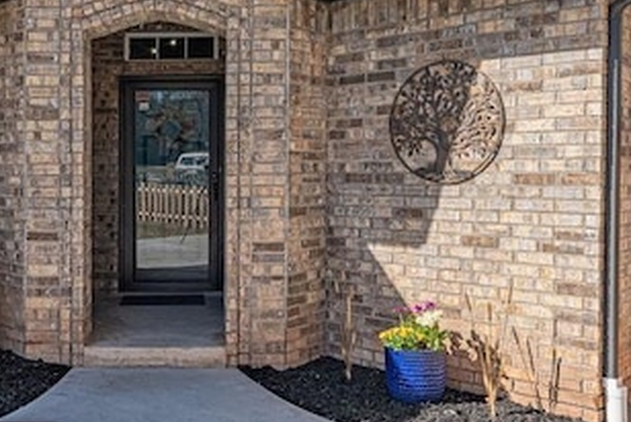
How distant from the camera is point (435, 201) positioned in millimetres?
5328

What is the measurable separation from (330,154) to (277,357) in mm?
1663

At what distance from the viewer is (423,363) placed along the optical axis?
16.3 feet

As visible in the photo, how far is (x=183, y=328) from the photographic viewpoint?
6.23m

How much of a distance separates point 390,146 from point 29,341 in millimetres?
3176

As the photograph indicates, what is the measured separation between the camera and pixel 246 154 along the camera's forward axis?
5.47m

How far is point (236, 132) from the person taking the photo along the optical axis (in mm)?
5458

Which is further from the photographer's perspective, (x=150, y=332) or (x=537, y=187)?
(x=150, y=332)

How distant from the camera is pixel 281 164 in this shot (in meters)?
5.53

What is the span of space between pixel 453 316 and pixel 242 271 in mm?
1551

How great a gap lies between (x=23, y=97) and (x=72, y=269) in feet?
4.62

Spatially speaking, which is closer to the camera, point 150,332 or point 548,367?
point 548,367

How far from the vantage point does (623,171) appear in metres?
4.98

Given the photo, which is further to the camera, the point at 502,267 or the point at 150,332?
the point at 150,332

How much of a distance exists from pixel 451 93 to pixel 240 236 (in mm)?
1854

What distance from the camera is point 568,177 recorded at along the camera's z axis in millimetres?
4827

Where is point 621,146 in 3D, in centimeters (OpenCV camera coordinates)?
(188, -41, 489)

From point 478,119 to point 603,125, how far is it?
0.75 metres

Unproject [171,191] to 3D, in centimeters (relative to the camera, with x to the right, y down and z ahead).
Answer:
(-163, -22, 789)

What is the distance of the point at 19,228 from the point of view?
5.36 metres

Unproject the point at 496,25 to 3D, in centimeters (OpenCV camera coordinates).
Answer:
(118, -124, 501)
